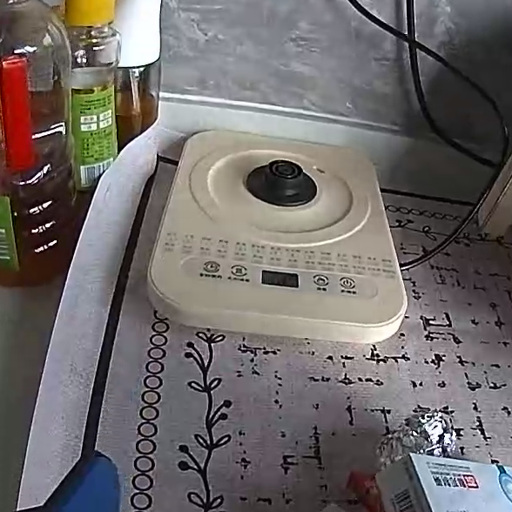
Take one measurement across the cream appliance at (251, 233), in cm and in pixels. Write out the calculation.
Real size ≈ 16.7 cm
Endpoints: (162, 222), (394, 251)
Size in pixels = √((394 - 162)² + (251 - 222)²) = 234 px
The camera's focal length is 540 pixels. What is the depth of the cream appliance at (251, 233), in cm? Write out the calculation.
Depth = focal length × real size / size in pixels = 540 × 16.7 / 234 = 38.5 cm
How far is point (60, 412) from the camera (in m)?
0.258
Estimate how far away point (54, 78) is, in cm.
25.6
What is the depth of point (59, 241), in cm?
32.1
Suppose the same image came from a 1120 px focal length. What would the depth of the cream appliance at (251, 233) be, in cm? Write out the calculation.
Depth = focal length × real size / size in pixels = 1120 × 16.7 / 234 = 79.9 cm
